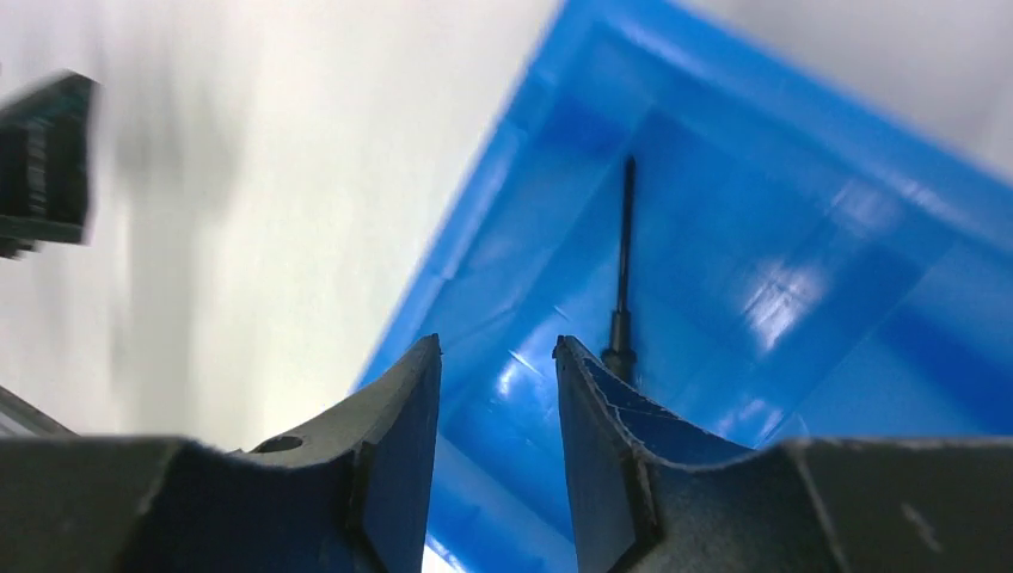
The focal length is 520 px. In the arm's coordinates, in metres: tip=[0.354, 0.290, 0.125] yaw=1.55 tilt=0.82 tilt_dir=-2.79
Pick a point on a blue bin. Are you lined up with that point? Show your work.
Blue bin: at (821, 263)
Spot straight below the gripper: (581, 294)
Gap right in the image ≈ 0.099 m
Gap up in the image ≈ 0.018 m
Image right, in the arm's axes = (cos(yaw), sin(yaw)) = (cos(1.55), sin(1.55)) = (0.021, 1.000)
Image up, in the arm's axes = (-sin(yaw), cos(yaw)) = (-1.000, 0.021)
Move = gap right * image right + gap up * image up = 0.099 * (0.021, 1.000) + 0.018 * (-1.000, 0.021) = (-0.016, 0.099) m
New position = tip + move = (0.354, 0.290) + (-0.016, 0.099) = (0.338, 0.389) m
Length of the move = sqrt((-0.016)^2 + 0.099^2) = 0.100 m
Lined up (within 0.02 m)? 0.100 >= 0.02, so no
